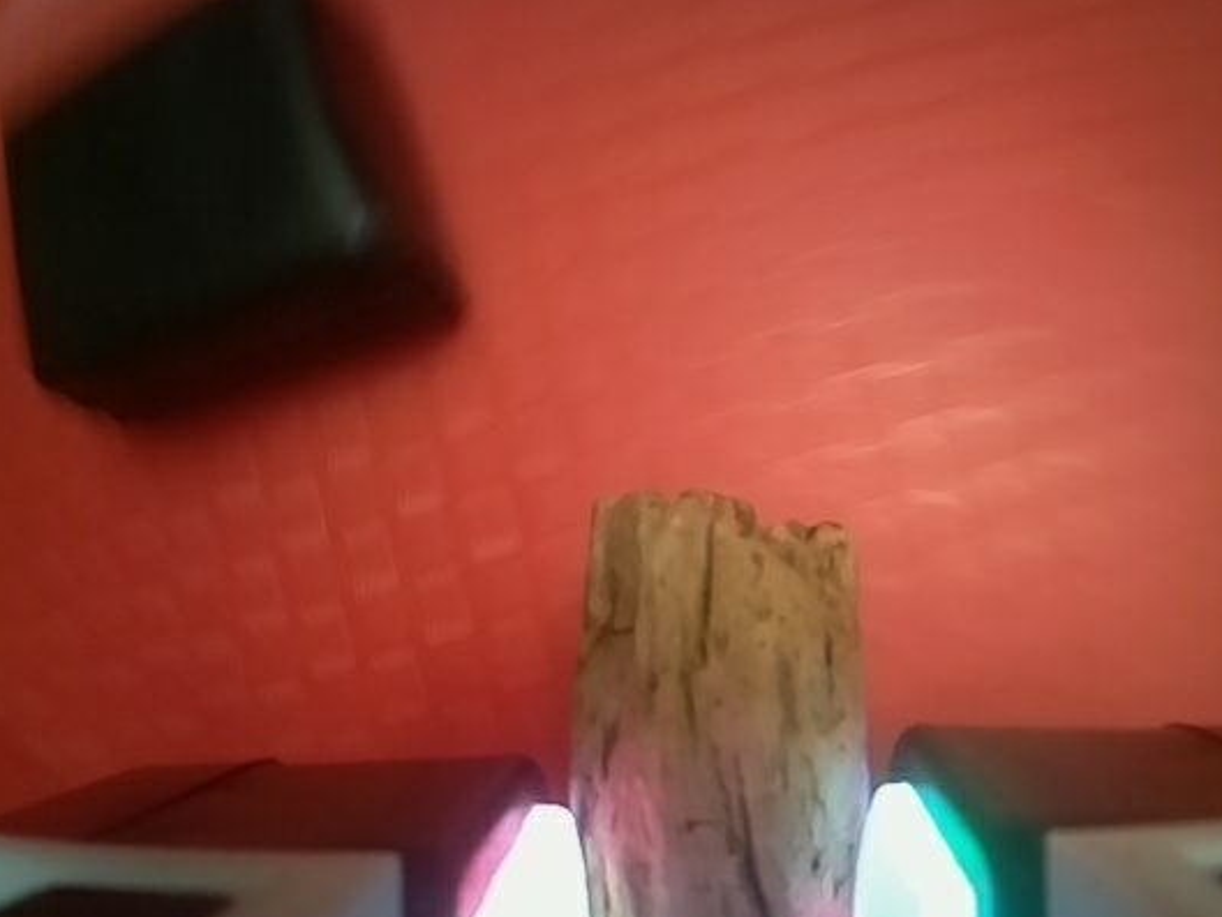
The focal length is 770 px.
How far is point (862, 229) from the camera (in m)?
0.092
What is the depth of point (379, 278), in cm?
8.2
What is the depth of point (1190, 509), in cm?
8.7
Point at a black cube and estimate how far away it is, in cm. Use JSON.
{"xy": [220, 185], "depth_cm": 7.9}
